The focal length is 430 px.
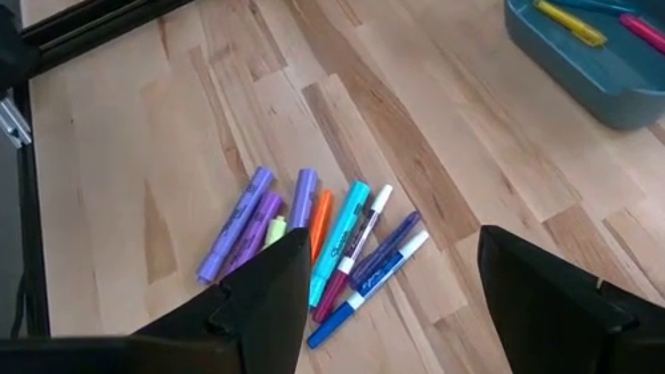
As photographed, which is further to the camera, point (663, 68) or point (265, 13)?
point (265, 13)

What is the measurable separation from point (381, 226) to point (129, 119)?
33.5 centimetres

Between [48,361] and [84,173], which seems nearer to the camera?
[48,361]

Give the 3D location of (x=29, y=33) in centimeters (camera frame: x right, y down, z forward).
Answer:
(-41.1, -20.8, 59.8)

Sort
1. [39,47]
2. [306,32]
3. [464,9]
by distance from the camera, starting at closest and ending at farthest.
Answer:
[464,9], [306,32], [39,47]

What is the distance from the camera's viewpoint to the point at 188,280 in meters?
0.419

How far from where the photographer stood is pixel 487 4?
47.2cm

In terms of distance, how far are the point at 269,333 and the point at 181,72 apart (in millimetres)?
521

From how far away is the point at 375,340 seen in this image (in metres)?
0.357

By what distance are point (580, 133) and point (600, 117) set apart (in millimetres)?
22

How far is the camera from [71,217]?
0.482m

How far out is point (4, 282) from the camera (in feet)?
5.050

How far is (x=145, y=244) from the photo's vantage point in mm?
447

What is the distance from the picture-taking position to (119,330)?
41.5cm

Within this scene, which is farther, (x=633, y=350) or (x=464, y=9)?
(x=464, y=9)

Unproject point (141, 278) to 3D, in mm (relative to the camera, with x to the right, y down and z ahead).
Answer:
(-184, 88, 431)

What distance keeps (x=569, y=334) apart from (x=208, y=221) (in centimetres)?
40.7

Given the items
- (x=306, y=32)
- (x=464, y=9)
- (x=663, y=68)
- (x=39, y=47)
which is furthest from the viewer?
(x=39, y=47)

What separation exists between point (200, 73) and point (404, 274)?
0.346 m

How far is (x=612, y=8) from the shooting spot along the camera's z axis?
1.385ft

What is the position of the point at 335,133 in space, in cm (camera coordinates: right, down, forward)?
(0.4, -5.6, 44.8)

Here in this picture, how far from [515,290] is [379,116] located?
37.3 centimetres

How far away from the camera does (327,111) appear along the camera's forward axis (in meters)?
0.463
